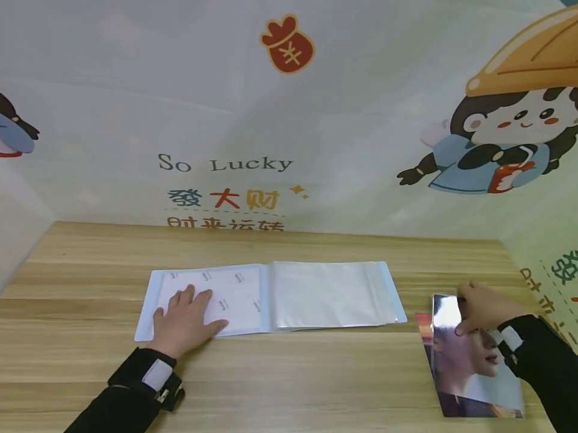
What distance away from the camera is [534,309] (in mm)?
592

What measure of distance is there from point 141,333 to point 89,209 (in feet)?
0.92

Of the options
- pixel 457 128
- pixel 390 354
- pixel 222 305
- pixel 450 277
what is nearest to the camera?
pixel 457 128

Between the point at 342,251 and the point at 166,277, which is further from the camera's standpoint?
the point at 342,251

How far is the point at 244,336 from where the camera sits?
1.725 feet

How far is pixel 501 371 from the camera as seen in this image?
0.50 metres

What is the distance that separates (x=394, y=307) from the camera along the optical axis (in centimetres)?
57.4

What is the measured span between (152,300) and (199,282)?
0.275ft

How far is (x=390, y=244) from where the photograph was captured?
2.272ft

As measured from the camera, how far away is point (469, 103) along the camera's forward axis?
416 millimetres

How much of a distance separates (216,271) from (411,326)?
379mm

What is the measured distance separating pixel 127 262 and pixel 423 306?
1.877ft

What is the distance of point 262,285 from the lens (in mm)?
583

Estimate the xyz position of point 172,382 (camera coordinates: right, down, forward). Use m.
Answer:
(-0.150, 0.240, 0.410)

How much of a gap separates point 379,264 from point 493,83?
0.40 meters

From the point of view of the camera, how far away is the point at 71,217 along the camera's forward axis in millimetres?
630

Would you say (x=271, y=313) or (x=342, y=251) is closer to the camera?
(x=271, y=313)

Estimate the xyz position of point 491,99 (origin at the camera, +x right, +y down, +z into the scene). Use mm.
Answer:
(275, -177, 410)

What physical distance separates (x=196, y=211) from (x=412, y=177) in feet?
1.39

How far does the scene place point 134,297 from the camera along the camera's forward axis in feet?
1.86

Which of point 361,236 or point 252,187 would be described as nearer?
point 252,187

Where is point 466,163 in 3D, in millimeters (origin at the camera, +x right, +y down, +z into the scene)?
(299, -100, 512)

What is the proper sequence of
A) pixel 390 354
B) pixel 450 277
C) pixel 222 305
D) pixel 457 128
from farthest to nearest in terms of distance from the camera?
pixel 450 277 → pixel 222 305 → pixel 390 354 → pixel 457 128
